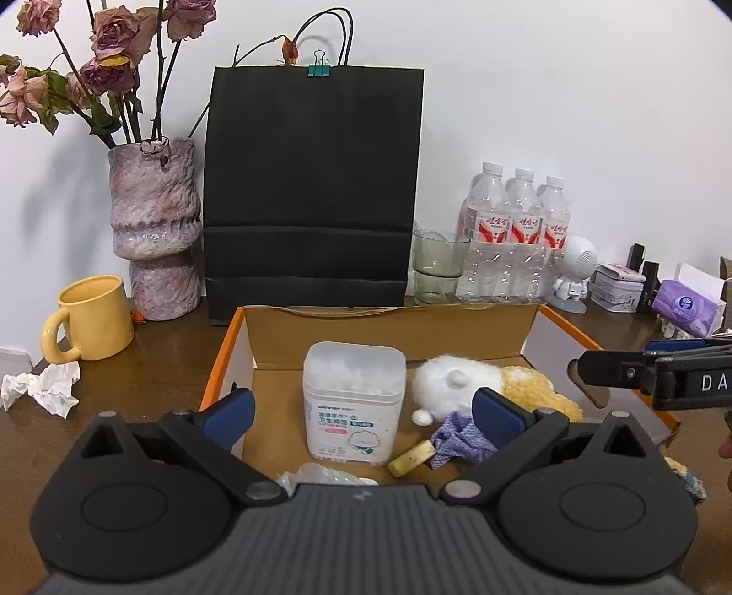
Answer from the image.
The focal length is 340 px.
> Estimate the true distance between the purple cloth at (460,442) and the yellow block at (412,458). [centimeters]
3.5 cm.
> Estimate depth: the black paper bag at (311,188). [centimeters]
37.6 cm.
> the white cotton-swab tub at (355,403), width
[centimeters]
6.3 cm.
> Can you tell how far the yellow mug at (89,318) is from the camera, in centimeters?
29.4 cm.
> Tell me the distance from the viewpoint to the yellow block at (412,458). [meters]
0.218 m.
